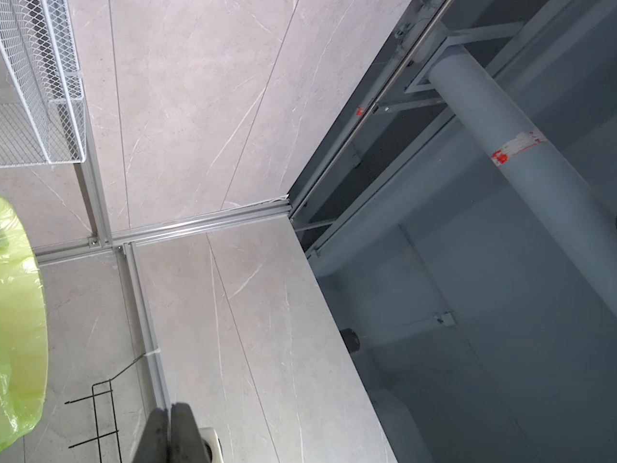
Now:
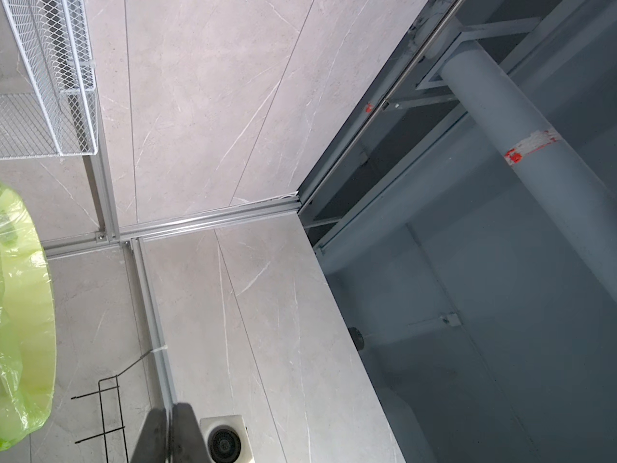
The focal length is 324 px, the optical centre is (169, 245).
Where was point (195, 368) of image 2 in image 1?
[188, 371]
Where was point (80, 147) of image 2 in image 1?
[69, 155]
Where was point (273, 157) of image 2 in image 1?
[262, 161]
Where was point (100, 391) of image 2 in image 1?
[94, 396]
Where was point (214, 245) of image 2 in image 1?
[206, 249]
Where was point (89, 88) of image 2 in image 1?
[77, 97]
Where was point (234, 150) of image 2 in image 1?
[223, 155]
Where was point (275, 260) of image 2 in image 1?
[266, 263]
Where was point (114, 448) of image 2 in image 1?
[108, 452]
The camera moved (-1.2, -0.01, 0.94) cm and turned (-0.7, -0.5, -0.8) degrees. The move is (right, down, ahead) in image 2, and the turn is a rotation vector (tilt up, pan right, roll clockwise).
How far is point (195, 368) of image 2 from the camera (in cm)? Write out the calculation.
Match in image 1: (188, 371)
Lens distortion: small, but non-square pixels can throw off triangulation
Depth ≈ 74.1 cm
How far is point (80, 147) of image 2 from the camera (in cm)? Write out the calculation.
Match in image 1: (69, 155)
Lens distortion: small
With the camera's turn undone = (69, 155) rotated by (0.7, 0.5, 0.8) degrees = (73, 150)
Disparity in x = 73 − 80 = -7 px, too small to triangulate
Depth ≈ 39.4 cm
